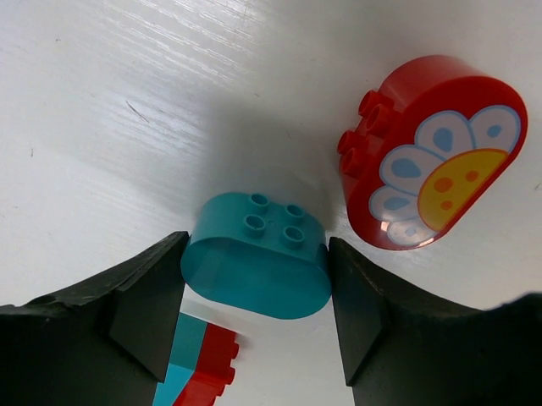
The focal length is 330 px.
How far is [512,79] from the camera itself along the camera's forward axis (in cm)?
11.5

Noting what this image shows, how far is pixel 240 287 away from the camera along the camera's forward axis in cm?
13.6

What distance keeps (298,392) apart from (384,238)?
0.176m

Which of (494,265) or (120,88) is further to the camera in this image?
(494,265)

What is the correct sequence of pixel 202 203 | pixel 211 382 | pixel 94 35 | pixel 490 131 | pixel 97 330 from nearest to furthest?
pixel 97 330 → pixel 490 131 → pixel 94 35 → pixel 202 203 → pixel 211 382

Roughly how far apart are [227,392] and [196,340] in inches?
3.40

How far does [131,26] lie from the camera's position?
0.116 metres

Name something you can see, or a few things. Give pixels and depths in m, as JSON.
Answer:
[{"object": "rounded brick", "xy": [256, 255], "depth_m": 0.127}, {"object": "printed brick", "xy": [432, 152], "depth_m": 0.099}]

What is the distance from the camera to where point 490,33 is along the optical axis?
108mm

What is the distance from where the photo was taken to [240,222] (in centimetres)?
13.2

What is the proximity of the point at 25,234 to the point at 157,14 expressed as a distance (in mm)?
137

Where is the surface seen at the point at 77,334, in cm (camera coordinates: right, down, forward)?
(-3.8, 2.5, 6.4)

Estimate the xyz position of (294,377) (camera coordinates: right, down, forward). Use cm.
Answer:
(1.6, 12.0, 23.1)

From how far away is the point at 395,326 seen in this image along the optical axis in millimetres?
68

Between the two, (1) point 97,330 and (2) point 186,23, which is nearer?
(1) point 97,330

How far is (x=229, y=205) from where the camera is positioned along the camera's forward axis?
0.141m

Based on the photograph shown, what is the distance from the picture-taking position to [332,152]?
5.34 inches

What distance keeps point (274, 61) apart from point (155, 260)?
80 mm
